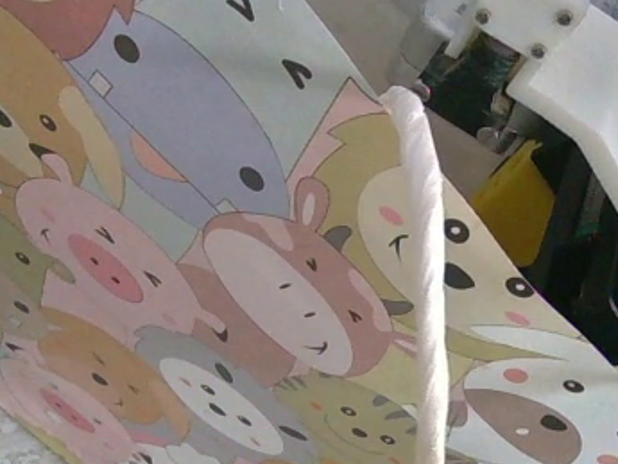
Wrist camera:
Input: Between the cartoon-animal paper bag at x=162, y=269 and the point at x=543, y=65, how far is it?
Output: 11.1cm
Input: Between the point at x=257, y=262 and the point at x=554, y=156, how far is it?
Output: 11.5cm
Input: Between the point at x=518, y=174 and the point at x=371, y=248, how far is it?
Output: 11.1cm
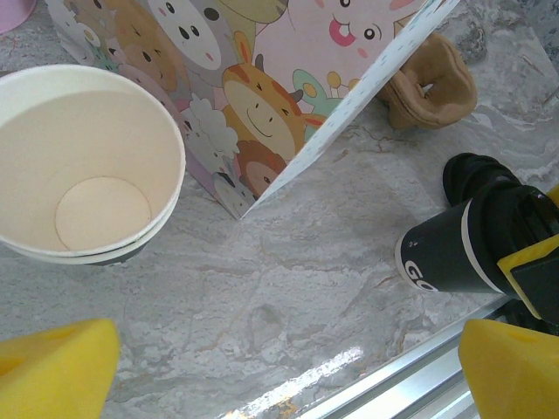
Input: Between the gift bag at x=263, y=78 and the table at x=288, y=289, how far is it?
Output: 18.5cm
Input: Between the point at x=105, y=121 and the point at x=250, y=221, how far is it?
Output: 14.3cm
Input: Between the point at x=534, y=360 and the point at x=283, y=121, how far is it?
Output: 13.7cm
